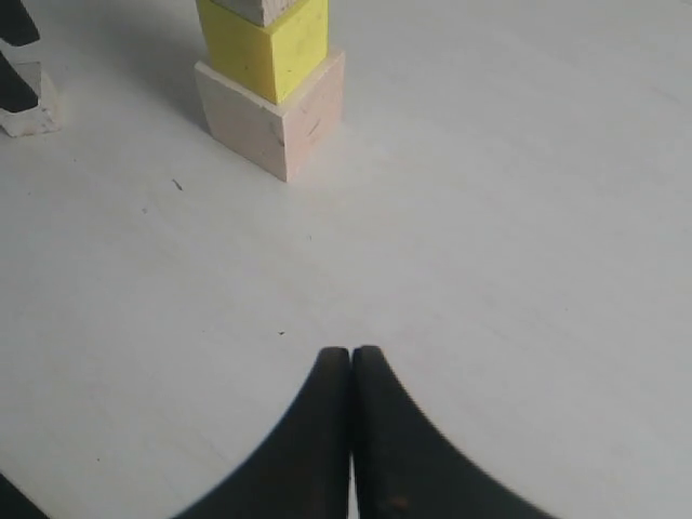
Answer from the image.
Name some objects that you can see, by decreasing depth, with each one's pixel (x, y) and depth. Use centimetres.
1. pale wooden block: [43, 118]; 42.9 cm
2. pale wooden block: [280, 138]; 38.6 cm
3. yellow block: [273, 61]; 33.2 cm

